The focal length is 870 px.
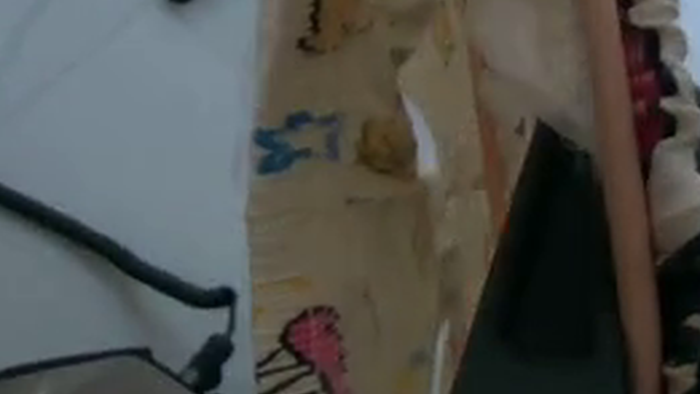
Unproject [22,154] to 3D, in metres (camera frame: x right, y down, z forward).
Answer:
(-0.391, -0.057, 1.179)

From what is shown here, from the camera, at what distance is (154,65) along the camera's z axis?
1166 mm

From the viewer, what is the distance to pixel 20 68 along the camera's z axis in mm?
1198

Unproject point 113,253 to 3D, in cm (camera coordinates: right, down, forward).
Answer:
(-27.1, 6.4, 113.3)

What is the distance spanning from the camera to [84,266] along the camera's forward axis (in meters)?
1.143

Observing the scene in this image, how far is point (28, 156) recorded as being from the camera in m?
1.178

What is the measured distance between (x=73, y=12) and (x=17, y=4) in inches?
2.95

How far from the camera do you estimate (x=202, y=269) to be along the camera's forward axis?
1.115 meters

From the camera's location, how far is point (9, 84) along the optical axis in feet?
3.930

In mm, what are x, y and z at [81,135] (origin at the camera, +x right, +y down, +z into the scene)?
(-322, -80, 1170)

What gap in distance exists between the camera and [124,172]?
1.152 m

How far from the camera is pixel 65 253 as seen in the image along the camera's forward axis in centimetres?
115.0

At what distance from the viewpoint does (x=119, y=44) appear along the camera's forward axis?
117.8cm
